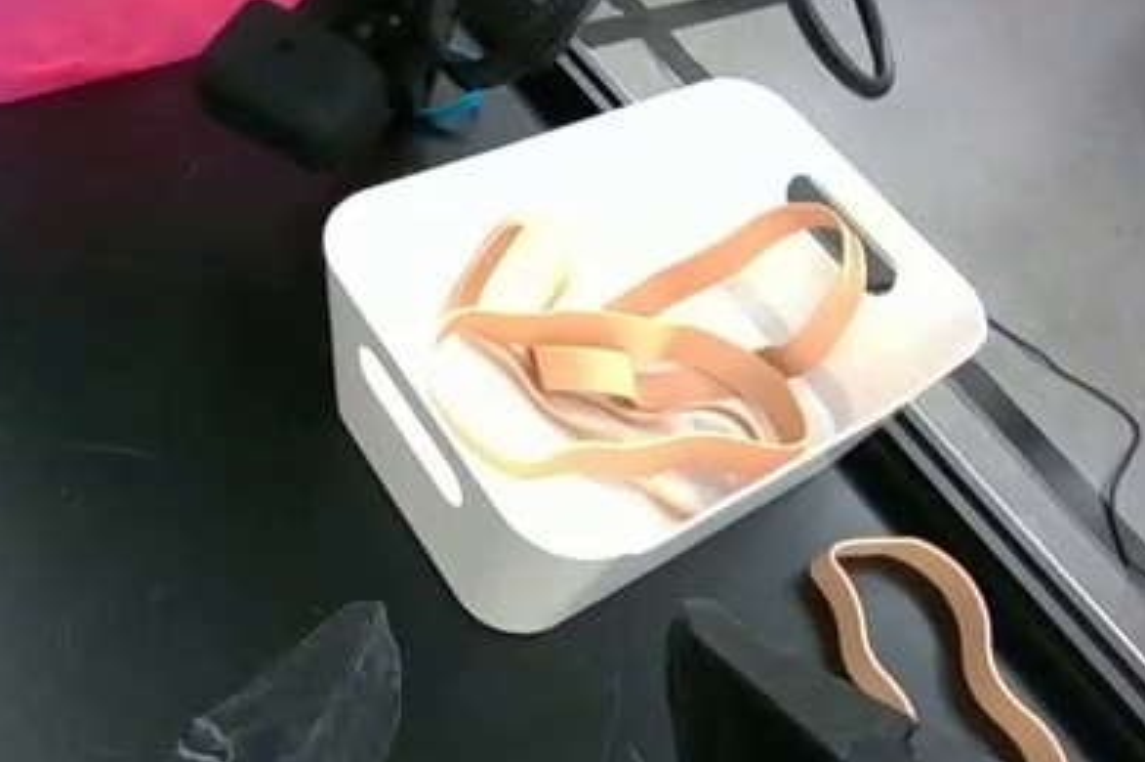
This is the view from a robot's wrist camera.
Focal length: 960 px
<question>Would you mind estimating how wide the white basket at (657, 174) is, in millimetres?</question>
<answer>Approximately 142 mm.</answer>
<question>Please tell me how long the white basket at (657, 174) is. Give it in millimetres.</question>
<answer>Approximately 205 mm.</answer>
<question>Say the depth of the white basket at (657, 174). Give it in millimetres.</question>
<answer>Approximately 358 mm.</answer>
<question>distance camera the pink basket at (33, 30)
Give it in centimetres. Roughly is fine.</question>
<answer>Approximately 40 cm.</answer>
